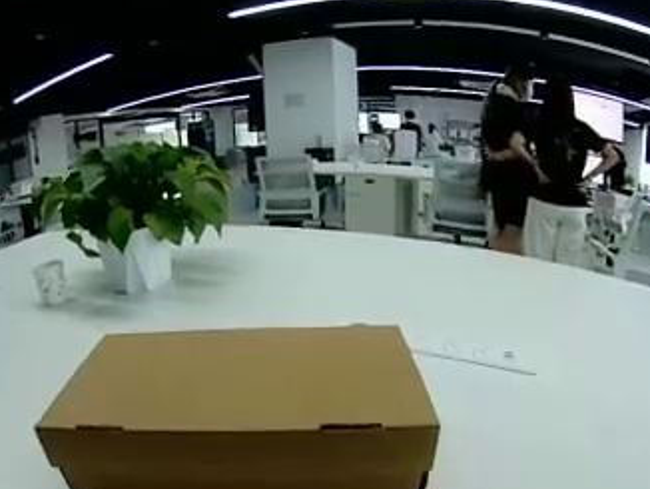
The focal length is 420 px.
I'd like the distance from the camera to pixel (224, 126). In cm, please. From the lens, pixel (224, 126) is about 610.4 cm away.
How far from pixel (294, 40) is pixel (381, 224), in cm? The straight-line distance between pixel (381, 224) and pixel (294, 40) is 358.9 cm.
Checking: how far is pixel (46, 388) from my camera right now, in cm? Pixel (46, 388) appears at a camera distance of 43.9 cm.
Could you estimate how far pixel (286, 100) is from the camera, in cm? From where the picture was taken, pixel (286, 100) is about 568.2 cm away.
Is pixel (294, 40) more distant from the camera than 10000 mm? No
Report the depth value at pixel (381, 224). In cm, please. From the viewpoint of this photo, pixel (381, 224) is 332.2 cm away.
